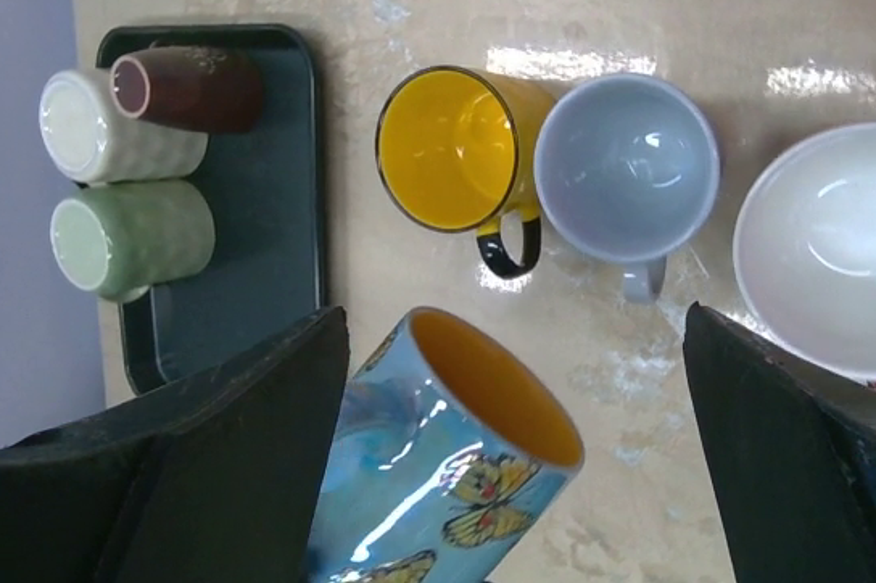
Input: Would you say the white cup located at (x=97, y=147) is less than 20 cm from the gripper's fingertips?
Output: No
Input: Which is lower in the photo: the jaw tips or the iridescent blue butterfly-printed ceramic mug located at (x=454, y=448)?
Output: The iridescent blue butterfly-printed ceramic mug located at (x=454, y=448)
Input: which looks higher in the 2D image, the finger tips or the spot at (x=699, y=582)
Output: The finger tips
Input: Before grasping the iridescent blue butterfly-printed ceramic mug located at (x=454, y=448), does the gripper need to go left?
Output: Yes
